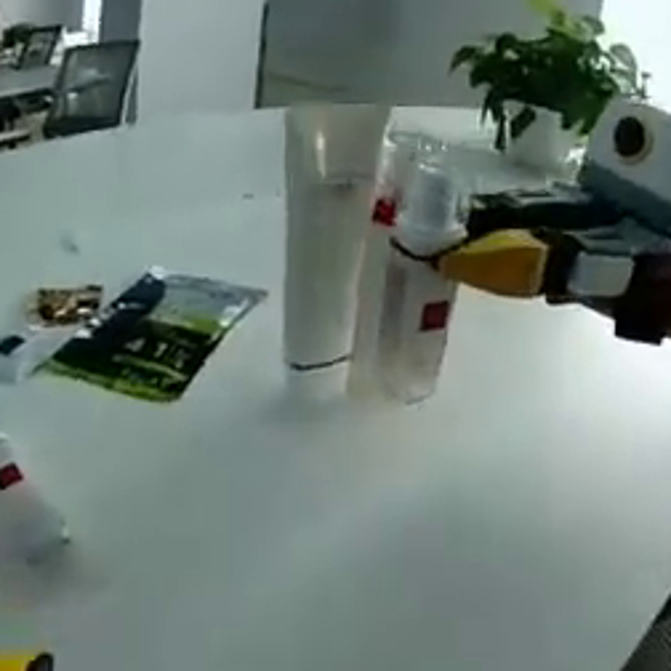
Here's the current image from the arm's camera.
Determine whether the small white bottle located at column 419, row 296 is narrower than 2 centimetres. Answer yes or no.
No
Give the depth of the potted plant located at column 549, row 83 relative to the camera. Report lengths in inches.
Approximately 34.8 inches
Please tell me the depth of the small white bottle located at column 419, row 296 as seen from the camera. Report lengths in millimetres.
Approximately 245 millimetres
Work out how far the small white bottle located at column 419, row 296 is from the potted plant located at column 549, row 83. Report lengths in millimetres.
Approximately 887 millimetres
